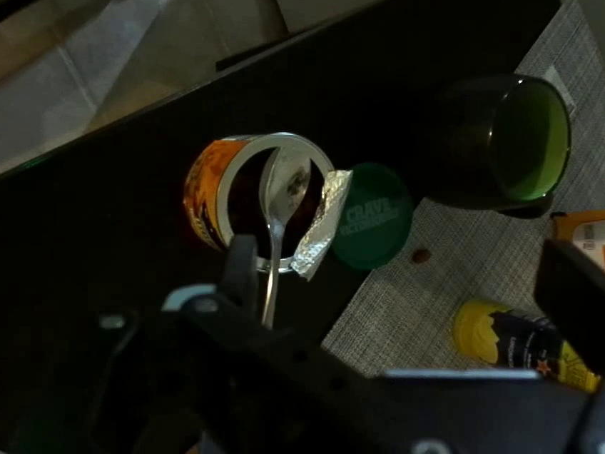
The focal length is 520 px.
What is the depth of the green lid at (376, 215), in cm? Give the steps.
Real span ≈ 8.7 cm
Edges: (361, 270), (390, 168)
Span in pixels = sqrt((390 - 361)^2 + (270 - 168)^2) = 106 px
Depth = focal length * real span / span in pixels = 520 * 8.7 / 106 = 42.7 cm
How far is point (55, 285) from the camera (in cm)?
32.1
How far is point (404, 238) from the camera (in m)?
0.448
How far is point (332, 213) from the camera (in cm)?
33.6
